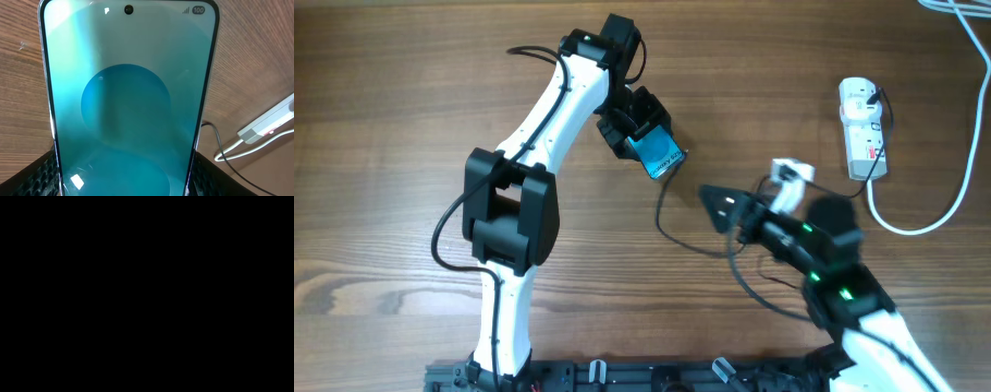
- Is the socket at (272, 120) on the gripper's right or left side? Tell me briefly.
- Right!
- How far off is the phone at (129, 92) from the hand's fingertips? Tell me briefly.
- The fingertips are 0.041 metres from the phone at (129, 92).
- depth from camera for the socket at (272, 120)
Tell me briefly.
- 0.339 metres, roughly.
